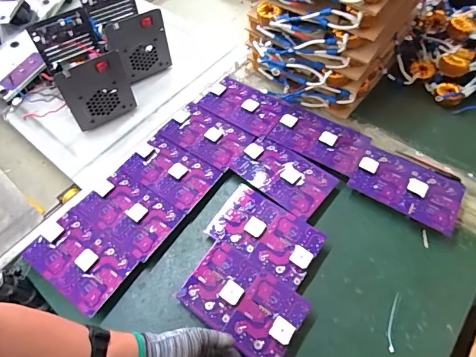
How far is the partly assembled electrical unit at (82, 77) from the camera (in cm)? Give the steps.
Opposite edges: (58, 15), (112, 121)
Actual size ≈ 29.9 cm
Size in the image = √((112 − 58)² + (121 − 15)²) = 119 px
Focal length ≈ 370 px
Depth = focal length × actual size ÷ size in the image = 370 × 29.9 ÷ 119 = 93.0 cm
